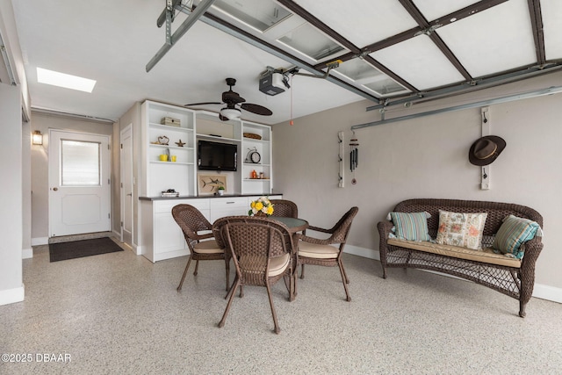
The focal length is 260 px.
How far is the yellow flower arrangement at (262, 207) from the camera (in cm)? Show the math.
Opposite edges: (248, 210), (274, 210)
True size ≈ 30.0 cm
Size in the image = 274 - 248 = 26 px
Distance from the camera = focal length × true size / size in the image = 260 × 30.0 / 26 = 300.0 cm
